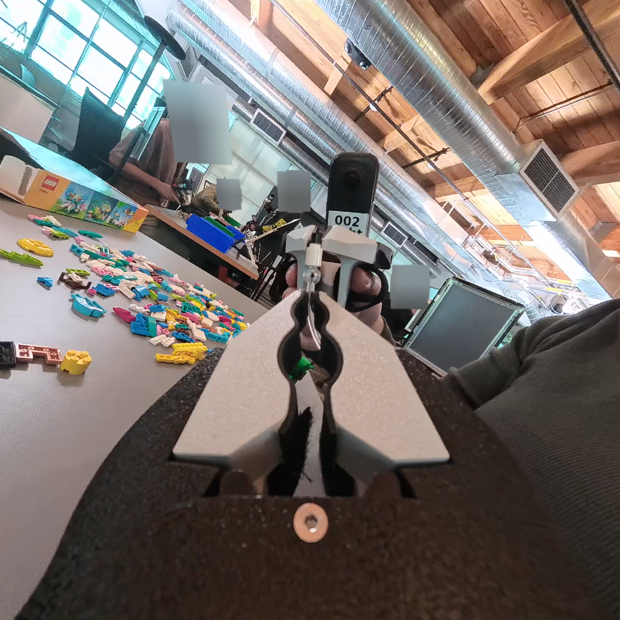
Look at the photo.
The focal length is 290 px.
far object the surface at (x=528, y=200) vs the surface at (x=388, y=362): the surface at (x=528, y=200)
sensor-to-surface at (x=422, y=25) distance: 2.29 metres
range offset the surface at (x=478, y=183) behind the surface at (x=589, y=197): 0.73 metres
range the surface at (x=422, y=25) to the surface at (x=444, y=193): 3.08 metres
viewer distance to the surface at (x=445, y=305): 1.04 metres
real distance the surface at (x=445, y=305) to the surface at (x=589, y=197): 4.04 metres
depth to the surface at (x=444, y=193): 5.01 metres
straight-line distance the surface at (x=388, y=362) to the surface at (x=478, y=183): 5.17 metres
